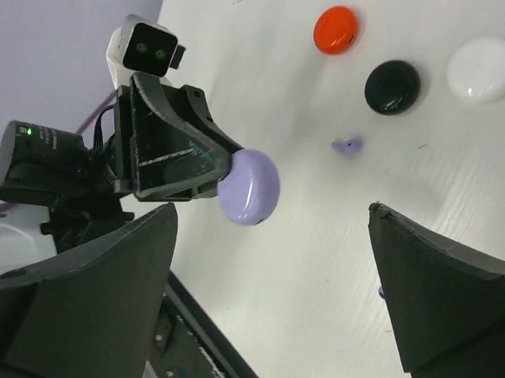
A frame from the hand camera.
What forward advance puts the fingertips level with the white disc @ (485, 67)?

around 128 mm

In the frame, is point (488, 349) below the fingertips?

yes

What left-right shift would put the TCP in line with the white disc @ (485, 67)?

right 152 mm

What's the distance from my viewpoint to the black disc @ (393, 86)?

around 289 mm

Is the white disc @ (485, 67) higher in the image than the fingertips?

yes

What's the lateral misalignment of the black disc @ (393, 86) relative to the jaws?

right 102 mm

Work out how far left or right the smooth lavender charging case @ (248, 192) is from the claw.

left 15 mm

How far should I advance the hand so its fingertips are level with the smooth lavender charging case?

around 37 mm

